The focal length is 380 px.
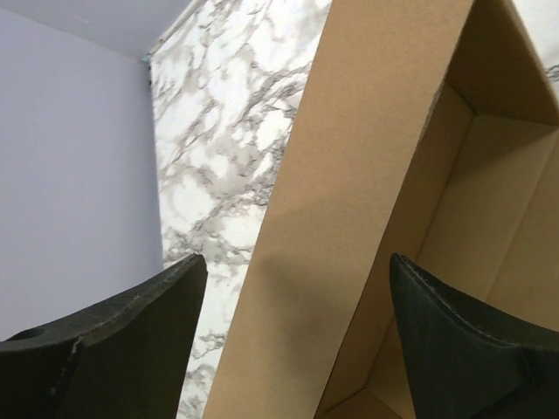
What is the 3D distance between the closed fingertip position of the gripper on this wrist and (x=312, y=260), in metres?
0.009

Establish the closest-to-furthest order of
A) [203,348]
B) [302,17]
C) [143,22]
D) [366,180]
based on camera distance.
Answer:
1. [366,180]
2. [302,17]
3. [203,348]
4. [143,22]

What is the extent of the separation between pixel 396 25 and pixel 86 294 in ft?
1.86

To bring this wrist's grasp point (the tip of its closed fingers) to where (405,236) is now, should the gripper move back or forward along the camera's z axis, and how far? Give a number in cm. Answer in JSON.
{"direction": "forward", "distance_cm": 12.2}

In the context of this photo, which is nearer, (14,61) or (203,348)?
(203,348)

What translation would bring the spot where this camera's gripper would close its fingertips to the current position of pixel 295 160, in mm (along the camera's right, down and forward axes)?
(0, -40, 3)

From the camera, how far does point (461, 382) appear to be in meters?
0.07

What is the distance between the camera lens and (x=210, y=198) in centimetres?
51.9

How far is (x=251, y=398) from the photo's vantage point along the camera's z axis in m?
0.16

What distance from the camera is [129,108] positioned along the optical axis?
0.69 m

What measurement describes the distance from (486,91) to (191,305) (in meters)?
0.20

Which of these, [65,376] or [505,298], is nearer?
[65,376]

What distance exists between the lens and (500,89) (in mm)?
202

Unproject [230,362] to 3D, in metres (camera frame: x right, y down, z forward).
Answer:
(-0.022, 0.070, 0.173)

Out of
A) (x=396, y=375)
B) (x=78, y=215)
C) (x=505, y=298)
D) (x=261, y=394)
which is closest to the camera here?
(x=261, y=394)

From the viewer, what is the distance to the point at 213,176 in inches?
20.41

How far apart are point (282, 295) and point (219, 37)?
0.48m

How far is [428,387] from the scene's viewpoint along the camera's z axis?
95mm

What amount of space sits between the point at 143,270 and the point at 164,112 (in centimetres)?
25.6

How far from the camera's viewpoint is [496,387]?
59mm

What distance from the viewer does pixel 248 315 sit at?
0.546 feet

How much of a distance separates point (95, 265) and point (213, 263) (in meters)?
0.20

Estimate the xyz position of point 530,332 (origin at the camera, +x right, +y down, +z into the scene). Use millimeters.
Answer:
(49, 24, 68)

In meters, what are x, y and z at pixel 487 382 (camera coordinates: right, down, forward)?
(0.036, 0.030, 0.062)

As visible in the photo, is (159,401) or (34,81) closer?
(159,401)

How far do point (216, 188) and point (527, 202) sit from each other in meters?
0.37

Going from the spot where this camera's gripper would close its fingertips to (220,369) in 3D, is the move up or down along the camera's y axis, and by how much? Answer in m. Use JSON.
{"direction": "down", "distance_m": 0.054}
